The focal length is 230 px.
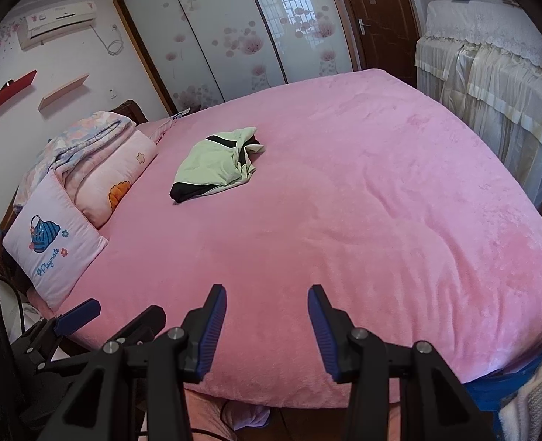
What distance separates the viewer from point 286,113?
3.108 ft

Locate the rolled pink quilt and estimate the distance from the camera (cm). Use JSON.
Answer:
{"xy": [115, 176], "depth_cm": 84.1}

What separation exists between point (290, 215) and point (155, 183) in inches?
26.05

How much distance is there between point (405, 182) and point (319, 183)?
20.2 cm

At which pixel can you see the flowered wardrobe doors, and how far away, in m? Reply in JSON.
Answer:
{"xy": [237, 40], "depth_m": 1.649}

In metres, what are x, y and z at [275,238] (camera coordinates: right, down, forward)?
(0.009, 0.034, 0.435)

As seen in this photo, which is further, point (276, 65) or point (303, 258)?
point (276, 65)

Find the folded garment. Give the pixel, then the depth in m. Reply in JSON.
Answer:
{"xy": [215, 164], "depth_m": 0.667}

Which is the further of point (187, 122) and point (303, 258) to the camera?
point (187, 122)

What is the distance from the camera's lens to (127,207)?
792 mm

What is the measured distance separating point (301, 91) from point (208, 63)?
1.36m

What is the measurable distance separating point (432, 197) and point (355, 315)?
296 millimetres

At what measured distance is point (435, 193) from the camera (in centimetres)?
38.1

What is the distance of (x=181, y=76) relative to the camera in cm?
195.6

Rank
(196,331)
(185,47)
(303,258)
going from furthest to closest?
(185,47), (303,258), (196,331)

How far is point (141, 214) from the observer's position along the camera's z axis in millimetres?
701

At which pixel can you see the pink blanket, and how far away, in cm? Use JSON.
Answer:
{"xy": [339, 217], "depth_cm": 42.2}

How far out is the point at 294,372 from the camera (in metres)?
0.26

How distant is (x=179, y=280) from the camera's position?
435 millimetres

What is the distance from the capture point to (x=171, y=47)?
1.69 metres

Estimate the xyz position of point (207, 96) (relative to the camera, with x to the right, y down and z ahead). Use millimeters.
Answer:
(-689, -1371, 2135)
